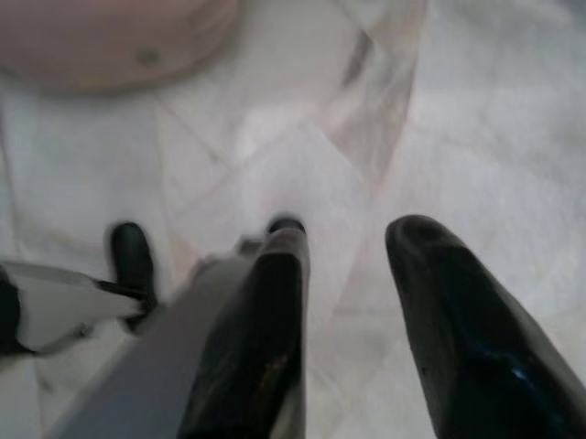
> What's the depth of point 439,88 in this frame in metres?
0.609 meters
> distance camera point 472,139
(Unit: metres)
0.614 meters
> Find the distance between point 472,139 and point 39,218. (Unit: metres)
0.746 meters
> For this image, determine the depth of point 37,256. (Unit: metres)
0.634 meters
